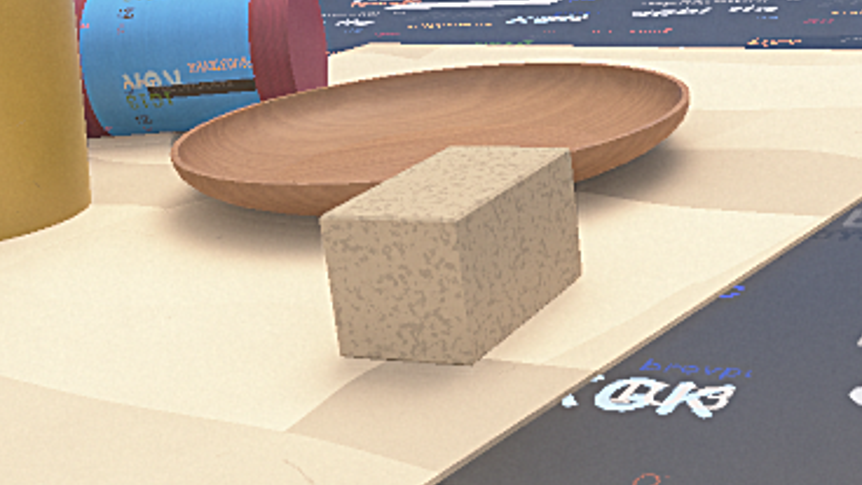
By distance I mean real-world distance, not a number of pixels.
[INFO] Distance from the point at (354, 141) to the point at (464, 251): 23 centimetres
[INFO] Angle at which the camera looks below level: 16 degrees
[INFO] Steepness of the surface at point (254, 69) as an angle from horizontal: 85 degrees
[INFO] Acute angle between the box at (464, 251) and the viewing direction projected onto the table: 31 degrees
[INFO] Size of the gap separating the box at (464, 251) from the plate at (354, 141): 3 centimetres
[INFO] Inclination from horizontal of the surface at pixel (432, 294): 90 degrees
